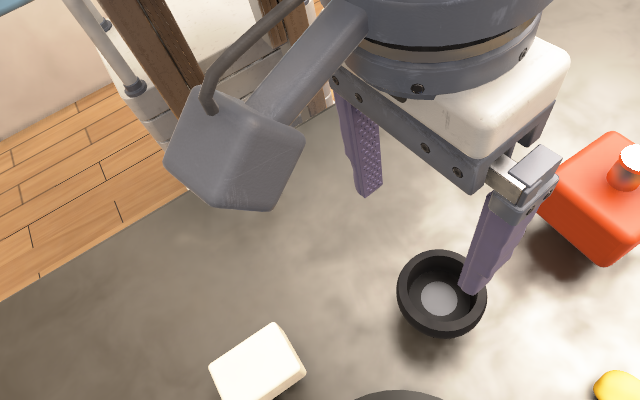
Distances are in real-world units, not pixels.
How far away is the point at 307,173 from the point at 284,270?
0.13 metres

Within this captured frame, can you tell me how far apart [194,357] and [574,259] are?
0.39 metres

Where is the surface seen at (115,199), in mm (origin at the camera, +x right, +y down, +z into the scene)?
(-791, -2, 1595)

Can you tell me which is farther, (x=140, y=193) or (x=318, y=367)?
(x=140, y=193)

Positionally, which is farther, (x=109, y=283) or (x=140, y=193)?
(x=140, y=193)

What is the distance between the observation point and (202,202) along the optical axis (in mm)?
515

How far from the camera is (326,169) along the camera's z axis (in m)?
0.51

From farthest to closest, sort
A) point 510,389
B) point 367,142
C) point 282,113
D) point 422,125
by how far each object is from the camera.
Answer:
point 510,389, point 367,142, point 422,125, point 282,113

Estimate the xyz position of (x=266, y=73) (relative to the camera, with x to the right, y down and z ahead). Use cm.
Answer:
(-14.0, -33.2, 108.1)

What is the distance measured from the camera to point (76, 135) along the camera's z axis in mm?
1824

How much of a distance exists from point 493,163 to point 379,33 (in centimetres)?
6.5

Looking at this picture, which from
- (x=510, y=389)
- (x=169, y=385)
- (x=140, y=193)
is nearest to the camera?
(x=510, y=389)

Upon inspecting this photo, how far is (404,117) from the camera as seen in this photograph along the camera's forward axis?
0.15 metres

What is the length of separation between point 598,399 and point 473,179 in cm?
31.2

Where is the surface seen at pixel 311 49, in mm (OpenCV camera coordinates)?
(-2, -38, 103)

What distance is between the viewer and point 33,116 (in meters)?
1.89

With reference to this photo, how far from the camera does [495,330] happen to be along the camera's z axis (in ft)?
1.25

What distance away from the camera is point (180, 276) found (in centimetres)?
46.6

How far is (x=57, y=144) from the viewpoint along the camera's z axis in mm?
1815

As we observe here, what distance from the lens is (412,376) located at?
14.71 inches

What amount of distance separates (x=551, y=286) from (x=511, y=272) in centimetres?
3.6

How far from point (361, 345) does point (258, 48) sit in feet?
2.71

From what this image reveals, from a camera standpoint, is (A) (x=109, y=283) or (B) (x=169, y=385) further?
(A) (x=109, y=283)
